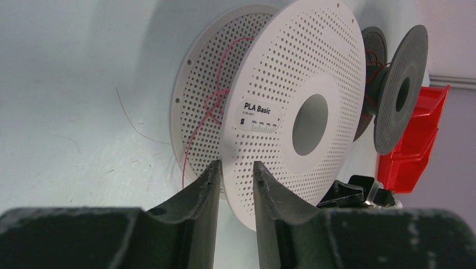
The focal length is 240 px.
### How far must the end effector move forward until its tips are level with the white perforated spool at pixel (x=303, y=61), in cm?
About 7.1cm.

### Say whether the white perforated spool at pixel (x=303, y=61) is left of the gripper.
Nope.

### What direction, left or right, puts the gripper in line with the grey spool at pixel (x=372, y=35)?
Right.

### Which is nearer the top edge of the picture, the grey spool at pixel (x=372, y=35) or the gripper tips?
The grey spool at pixel (x=372, y=35).

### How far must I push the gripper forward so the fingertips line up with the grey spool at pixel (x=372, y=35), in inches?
About 11.2in.

